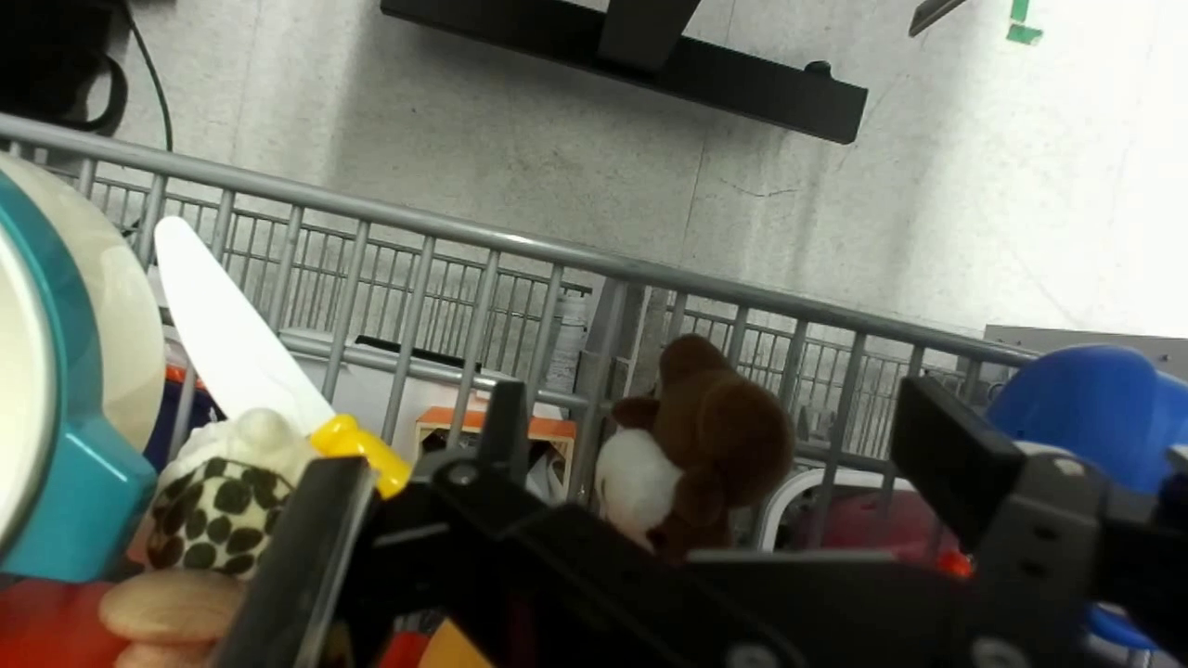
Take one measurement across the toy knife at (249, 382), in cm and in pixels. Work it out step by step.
Physical size ~ 2.5 cm
Opposite edges: (221, 409), (286, 350)
Size in the image = sqrt((286 - 221)**2 + (409 - 350)**2) = 88 px
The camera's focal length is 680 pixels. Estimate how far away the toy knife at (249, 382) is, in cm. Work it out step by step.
Distance from the camera = focal length * physical size / size in the image = 680 * 2.5 / 88 = 19.3 cm
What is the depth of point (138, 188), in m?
0.796
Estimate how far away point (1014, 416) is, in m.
0.200
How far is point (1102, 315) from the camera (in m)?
1.005
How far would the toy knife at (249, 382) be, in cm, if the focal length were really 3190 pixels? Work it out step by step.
Distance from the camera = focal length * physical size / size in the image = 3190 * 2.5 / 88 = 90.6 cm
